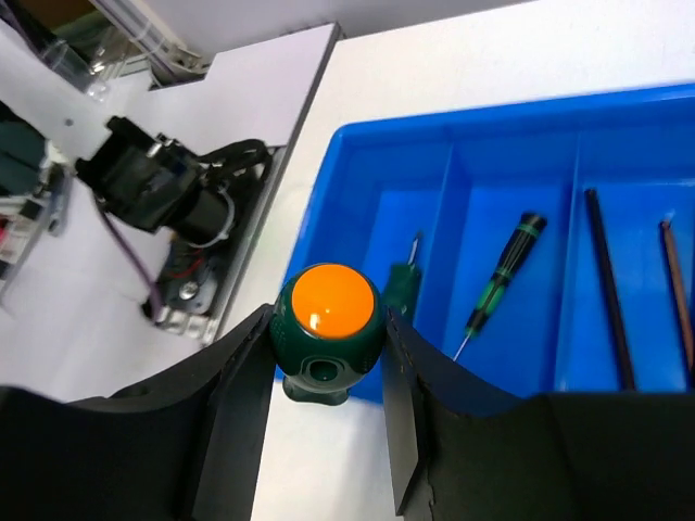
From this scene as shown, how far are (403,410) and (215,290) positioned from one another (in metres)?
0.374

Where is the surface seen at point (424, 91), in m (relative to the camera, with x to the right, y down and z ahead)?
(0.076, -0.176, 0.425)

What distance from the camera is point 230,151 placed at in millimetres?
456

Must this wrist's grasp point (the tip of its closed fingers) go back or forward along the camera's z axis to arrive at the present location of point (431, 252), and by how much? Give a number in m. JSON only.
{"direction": "forward", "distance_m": 0.136}

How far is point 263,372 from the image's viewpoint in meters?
0.116

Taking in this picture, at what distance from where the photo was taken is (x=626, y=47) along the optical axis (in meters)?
0.342

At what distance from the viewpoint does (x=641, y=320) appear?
0.257 m

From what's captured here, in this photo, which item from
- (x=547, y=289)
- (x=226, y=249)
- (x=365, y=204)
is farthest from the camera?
(x=226, y=249)

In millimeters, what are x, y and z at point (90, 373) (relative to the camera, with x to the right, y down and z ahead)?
(-293, 122, 479)

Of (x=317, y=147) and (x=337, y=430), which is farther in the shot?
(x=317, y=147)

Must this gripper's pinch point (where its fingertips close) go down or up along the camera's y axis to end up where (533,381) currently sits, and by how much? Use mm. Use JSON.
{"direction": "down", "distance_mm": 57}

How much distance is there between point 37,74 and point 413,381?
16.61 inches

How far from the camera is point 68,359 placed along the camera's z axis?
51.3cm

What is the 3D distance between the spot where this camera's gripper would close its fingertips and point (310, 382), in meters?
0.032

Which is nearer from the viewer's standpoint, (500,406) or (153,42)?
(500,406)

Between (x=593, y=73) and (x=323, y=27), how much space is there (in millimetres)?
345

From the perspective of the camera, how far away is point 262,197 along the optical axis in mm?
464

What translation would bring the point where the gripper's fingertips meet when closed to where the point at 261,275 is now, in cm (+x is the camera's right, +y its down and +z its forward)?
(-8.0, -0.8, 27.4)

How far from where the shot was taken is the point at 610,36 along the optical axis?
35.3 cm

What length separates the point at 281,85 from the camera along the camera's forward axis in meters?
0.539

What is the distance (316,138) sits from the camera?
470mm

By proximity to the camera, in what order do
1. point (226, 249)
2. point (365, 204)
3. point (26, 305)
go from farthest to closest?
point (26, 305) > point (226, 249) > point (365, 204)

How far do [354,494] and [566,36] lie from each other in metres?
0.417

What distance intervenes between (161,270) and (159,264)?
0.020m

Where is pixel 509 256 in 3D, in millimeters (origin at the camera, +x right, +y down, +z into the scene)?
(114, -7, 298)

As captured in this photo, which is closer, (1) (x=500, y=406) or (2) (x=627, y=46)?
(1) (x=500, y=406)

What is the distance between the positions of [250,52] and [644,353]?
1.983ft
